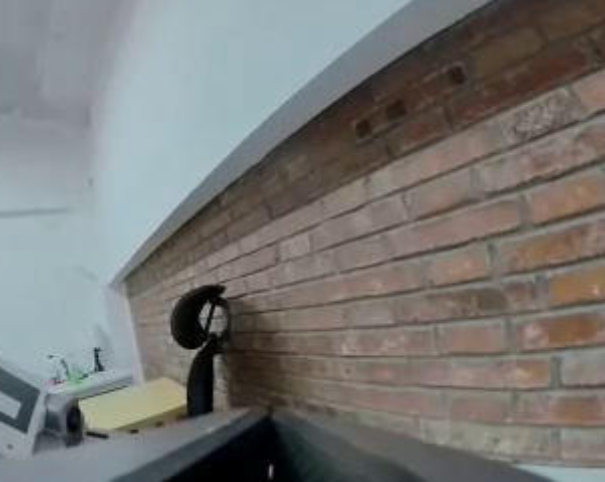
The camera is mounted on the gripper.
Query: Tell me the distance from the viewpoint to point [39, 43].
Result: roughly 1426mm
Query: Tell me the distance from the viewpoint to point [407, 151].
Result: roughly 494mm
Query: Tell me the distance from the viewpoint to point [91, 195].
Result: roughly 2103mm
Query: Tell me the distance from the viewpoint to point [485, 165].
Result: roughly 405mm
Query: Tell me the distance from the viewpoint to point [155, 15].
Result: roughly 980mm
